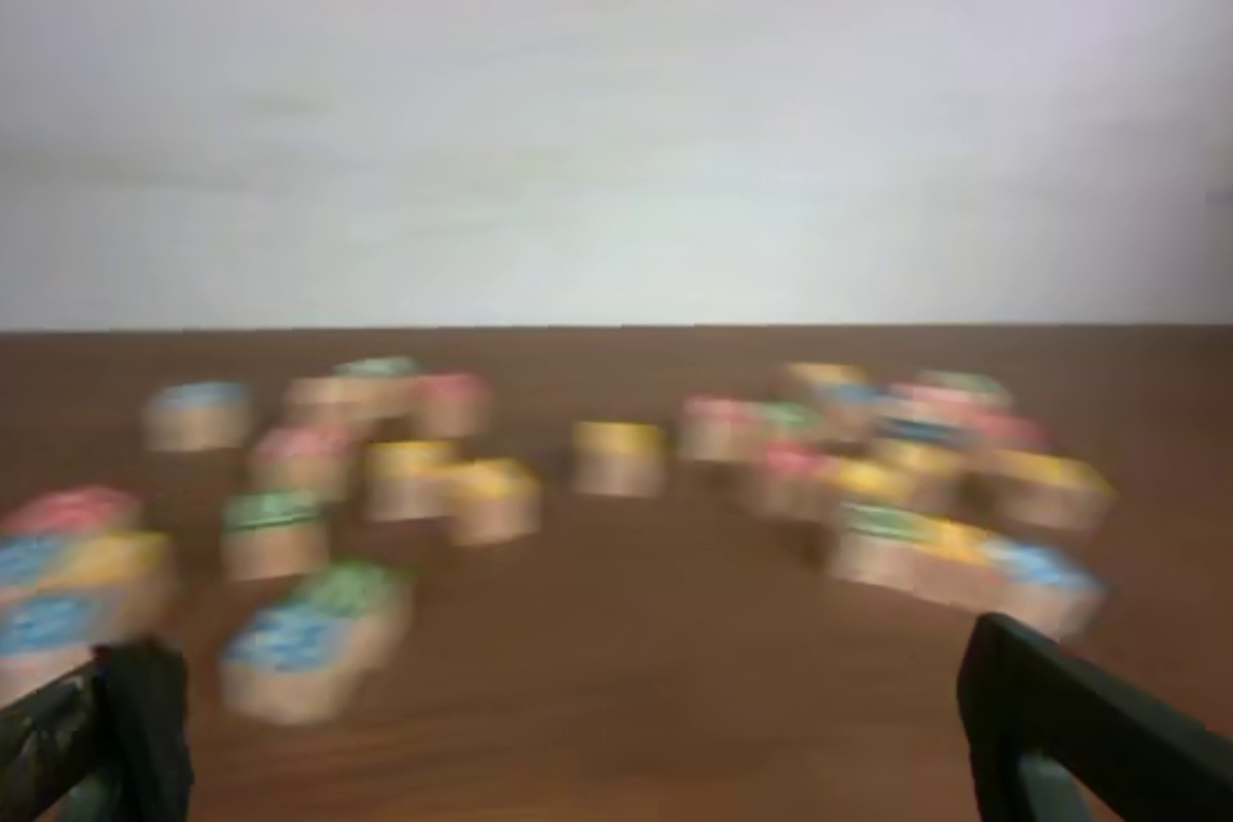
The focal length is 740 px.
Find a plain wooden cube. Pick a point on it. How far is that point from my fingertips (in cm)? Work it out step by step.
Where the fingertips would meet: at (541, 675), depth: about 9.5 cm
Plain wooden cube: at (199, 409), depth: about 43.9 cm
Ahead = object depth - fingertip depth = 43.9 - 9.5 = 34.4 cm
Right of the fingertips: about -20.6 cm
Down from the fingertips: about -3.5 cm
Total distance = sqrt(ahead^2 + right^2 + down^2) = sqrt(34.4^2 + (-20.6)^2 + (-3.5)^2) = 40.2 cm
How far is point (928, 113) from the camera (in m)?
0.626
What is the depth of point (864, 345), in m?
0.669
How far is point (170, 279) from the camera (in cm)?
56.5
